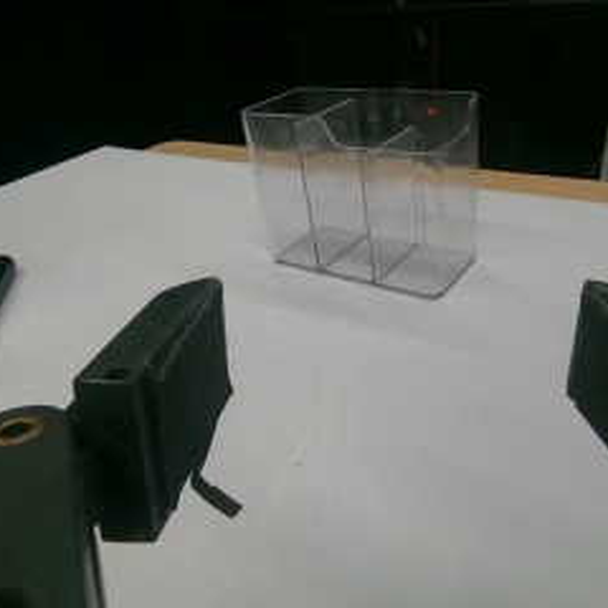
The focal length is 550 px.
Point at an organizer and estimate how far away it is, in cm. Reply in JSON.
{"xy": [363, 153], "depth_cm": 28.8}
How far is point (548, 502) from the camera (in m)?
0.20
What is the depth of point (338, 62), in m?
1.58
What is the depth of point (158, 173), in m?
0.57
